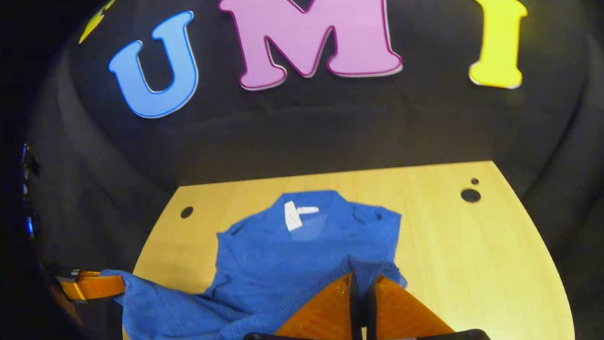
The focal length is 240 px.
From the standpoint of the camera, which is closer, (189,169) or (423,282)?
(423,282)

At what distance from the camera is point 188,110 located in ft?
1.922

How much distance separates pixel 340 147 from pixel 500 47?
52.4 cm

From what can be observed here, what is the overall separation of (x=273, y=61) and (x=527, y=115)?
0.706m

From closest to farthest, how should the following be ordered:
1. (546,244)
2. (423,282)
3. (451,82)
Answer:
(423,282)
(451,82)
(546,244)

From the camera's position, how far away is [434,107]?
0.477 meters

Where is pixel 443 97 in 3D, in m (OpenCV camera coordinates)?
(0.327, -0.208, 0.452)

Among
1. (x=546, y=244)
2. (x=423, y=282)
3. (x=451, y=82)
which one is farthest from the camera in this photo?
(x=546, y=244)

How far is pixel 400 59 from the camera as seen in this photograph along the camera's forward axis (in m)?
0.411

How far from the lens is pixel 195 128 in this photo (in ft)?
2.078

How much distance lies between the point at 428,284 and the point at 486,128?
49.8cm

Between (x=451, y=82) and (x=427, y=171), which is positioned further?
(x=427, y=171)

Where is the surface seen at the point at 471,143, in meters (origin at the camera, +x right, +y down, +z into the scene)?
(0.476, -0.099, 0.524)

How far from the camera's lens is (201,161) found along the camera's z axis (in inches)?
29.19

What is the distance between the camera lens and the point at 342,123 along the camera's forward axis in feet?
1.860

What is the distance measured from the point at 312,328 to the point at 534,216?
105.6 centimetres

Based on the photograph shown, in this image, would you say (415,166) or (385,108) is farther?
(415,166)

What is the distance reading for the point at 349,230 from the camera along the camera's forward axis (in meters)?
0.483

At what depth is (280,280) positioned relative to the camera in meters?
0.430

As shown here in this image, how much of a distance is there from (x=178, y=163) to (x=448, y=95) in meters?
0.875

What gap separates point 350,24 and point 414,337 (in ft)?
1.720

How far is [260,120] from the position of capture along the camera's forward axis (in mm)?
592

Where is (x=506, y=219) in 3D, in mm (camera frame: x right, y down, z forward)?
(479, 129, 376)
